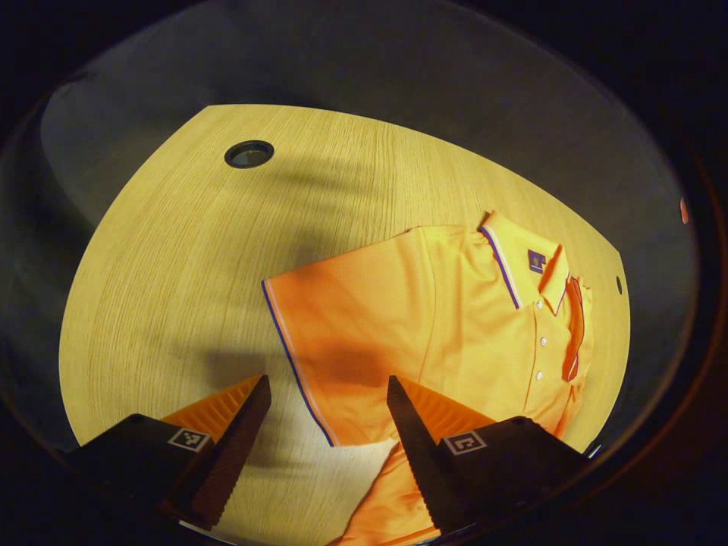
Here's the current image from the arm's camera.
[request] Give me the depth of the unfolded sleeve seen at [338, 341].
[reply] It's about 7.1 inches away.
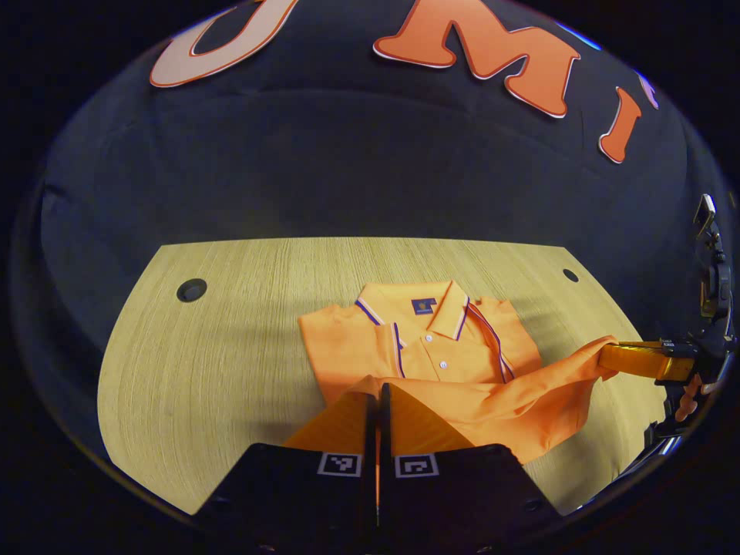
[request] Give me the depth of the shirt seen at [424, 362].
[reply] It's about 11.5 inches away.
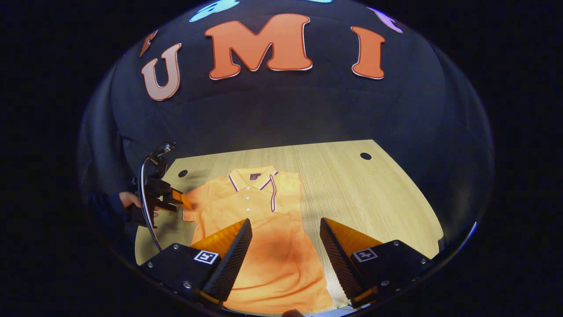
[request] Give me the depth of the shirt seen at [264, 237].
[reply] It's about 11.7 inches away.
